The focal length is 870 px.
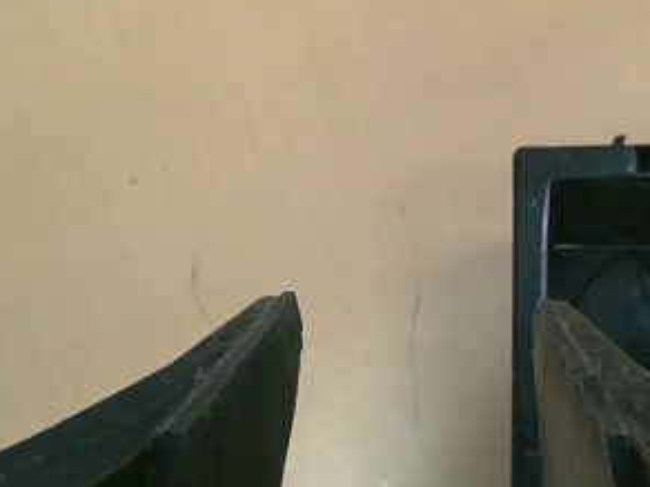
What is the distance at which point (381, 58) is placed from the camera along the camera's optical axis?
1.036 ft

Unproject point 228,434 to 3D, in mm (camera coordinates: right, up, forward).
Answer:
(-11, -22, 105)

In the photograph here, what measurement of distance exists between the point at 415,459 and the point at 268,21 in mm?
168

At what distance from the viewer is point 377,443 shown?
29.0 centimetres

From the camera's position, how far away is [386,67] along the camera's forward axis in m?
0.315

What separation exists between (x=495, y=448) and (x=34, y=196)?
190 millimetres

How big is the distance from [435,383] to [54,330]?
137mm

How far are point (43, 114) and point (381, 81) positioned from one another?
0.423ft

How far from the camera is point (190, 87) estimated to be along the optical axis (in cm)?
33.1

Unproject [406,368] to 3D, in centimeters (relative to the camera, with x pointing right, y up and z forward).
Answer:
(2.8, -4.2, 29.3)

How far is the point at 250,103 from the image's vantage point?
12.76 inches

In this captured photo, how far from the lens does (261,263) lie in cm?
31.1

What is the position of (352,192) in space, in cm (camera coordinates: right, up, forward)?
(1.0, 1.8, 30.9)

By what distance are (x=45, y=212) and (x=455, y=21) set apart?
0.542 feet

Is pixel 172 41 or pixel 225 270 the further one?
pixel 172 41

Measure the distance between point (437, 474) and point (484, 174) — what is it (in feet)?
0.335

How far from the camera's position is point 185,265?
0.318m

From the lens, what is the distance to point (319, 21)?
324mm

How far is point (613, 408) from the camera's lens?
0.299 ft
